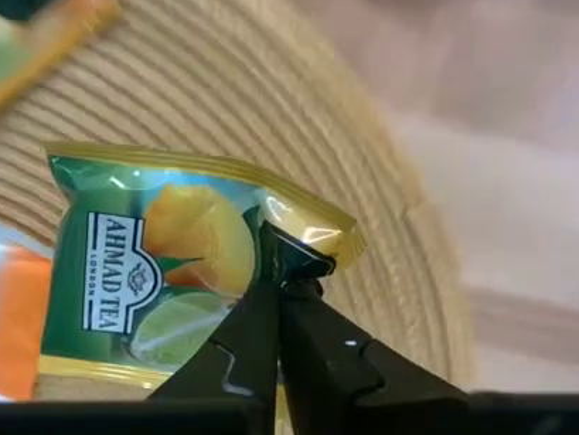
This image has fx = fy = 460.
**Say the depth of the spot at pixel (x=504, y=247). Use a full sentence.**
The depth of the spot at pixel (x=504, y=247) is 147 millimeters.

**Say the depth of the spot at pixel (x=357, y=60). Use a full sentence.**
The depth of the spot at pixel (x=357, y=60) is 130 millimeters.

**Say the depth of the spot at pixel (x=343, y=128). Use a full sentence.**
The depth of the spot at pixel (x=343, y=128) is 133 millimeters.

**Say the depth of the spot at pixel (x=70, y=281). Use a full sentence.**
The depth of the spot at pixel (x=70, y=281) is 110 millimeters.

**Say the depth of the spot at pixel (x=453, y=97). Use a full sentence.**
The depth of the spot at pixel (x=453, y=97) is 134 millimeters.

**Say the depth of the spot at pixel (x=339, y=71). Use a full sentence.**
The depth of the spot at pixel (x=339, y=71) is 129 millimeters.

